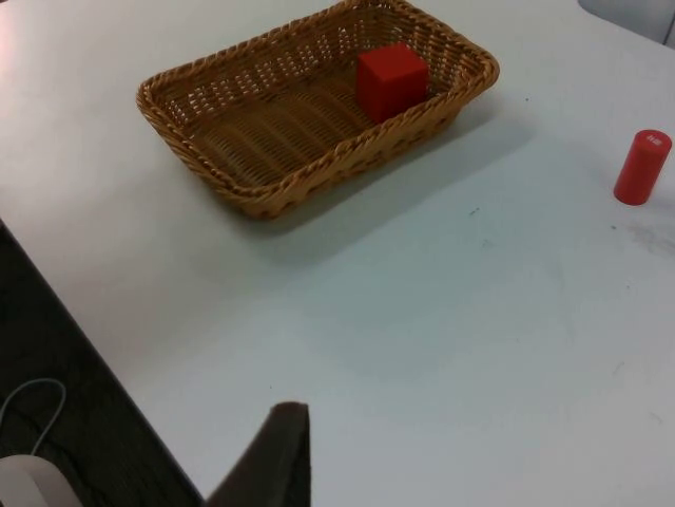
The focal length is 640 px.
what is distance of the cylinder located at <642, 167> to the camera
52.4 cm
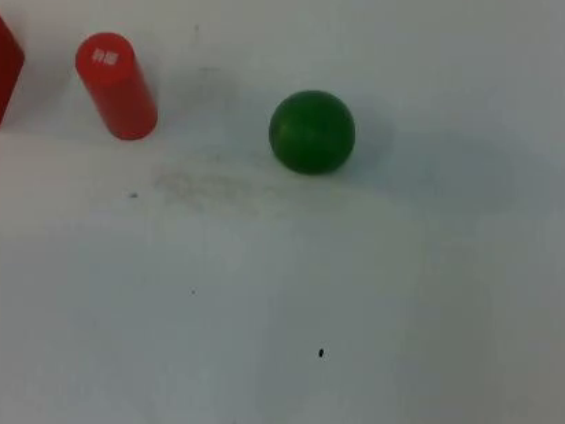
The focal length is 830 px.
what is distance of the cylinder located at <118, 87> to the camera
40.5 cm
